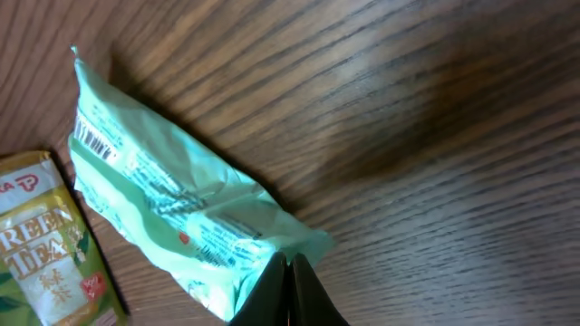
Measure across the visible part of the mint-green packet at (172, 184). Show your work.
True span ~ 4.7 cm
Endpoints: (131, 241), (202, 145)
Apparent span = sqrt((202 - 131)**2 + (241 - 145)**2) = 119 px
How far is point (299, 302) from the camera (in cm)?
6.3
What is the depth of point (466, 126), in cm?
8.9
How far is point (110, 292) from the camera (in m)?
0.198
